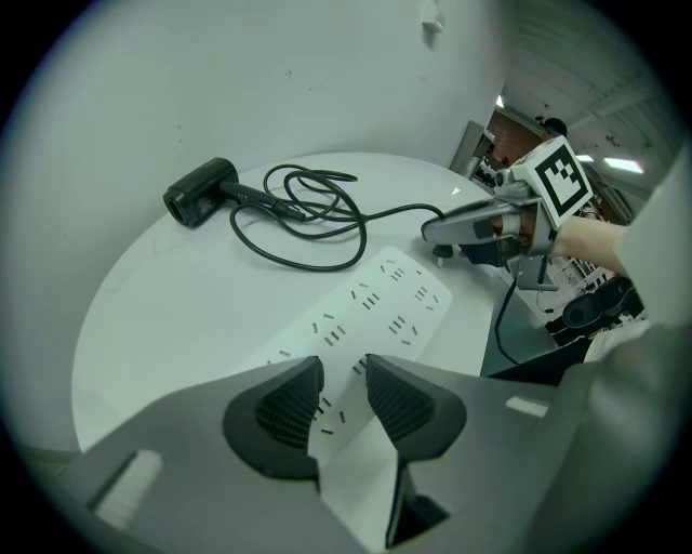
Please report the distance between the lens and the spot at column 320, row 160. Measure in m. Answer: 0.369 metres from the camera.
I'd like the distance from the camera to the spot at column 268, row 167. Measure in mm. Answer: Roughly 323 millimetres.
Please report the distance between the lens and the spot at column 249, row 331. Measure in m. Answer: I'd say 0.134 metres.
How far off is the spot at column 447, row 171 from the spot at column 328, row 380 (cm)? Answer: They're about 73.8 centimetres apart.
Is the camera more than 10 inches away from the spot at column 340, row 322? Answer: no
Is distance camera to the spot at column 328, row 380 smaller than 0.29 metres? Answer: yes
